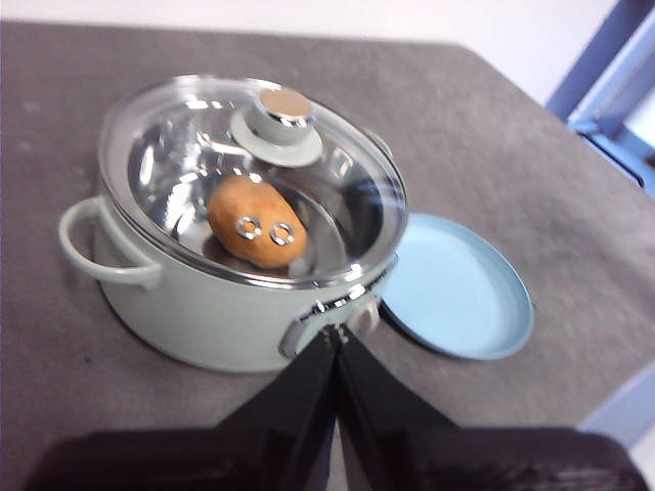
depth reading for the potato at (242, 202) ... 0.385 m
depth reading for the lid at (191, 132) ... 0.413 m
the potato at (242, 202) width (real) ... 0.065 m
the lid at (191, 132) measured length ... 0.238 m
